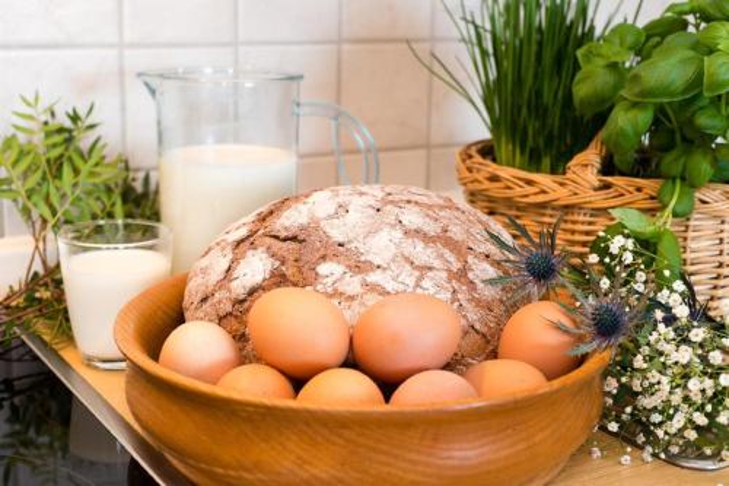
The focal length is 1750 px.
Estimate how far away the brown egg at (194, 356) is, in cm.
102.0
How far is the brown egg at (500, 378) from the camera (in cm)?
100.3
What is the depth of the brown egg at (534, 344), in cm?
102.9
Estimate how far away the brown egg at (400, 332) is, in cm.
100.1
